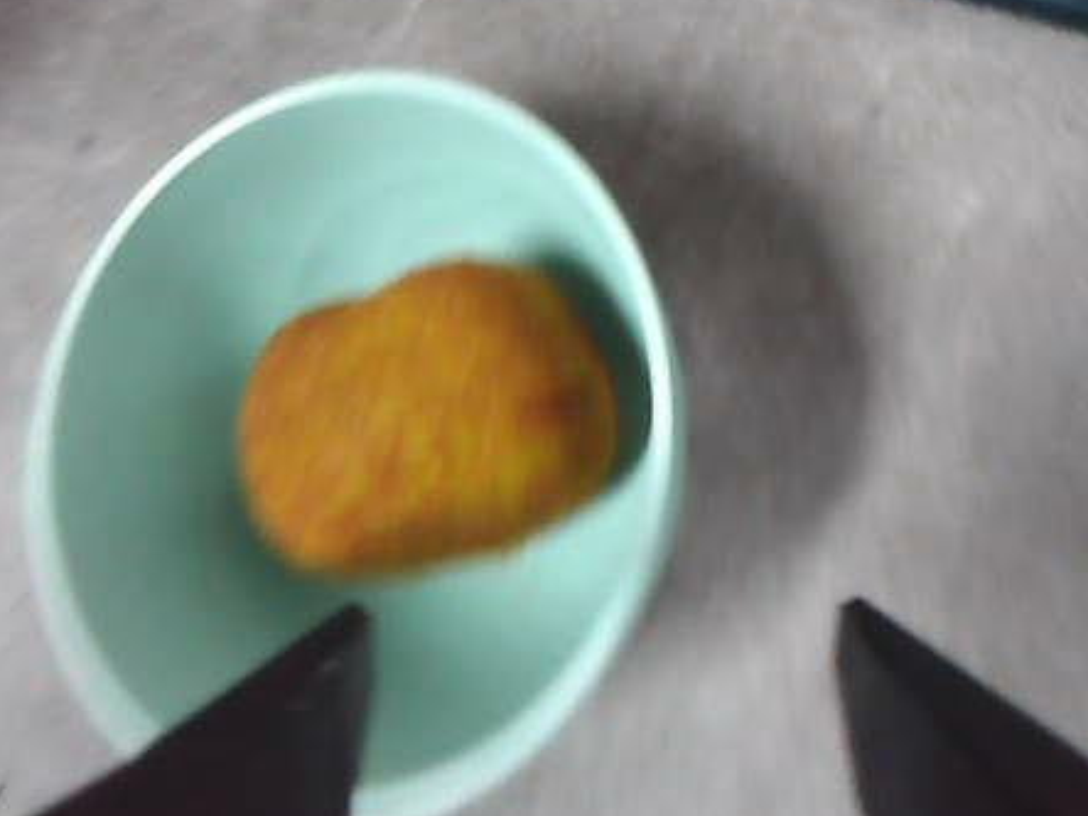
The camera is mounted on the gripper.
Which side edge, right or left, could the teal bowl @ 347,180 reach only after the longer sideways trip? Right.
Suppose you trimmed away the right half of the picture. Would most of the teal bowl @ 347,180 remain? Yes.
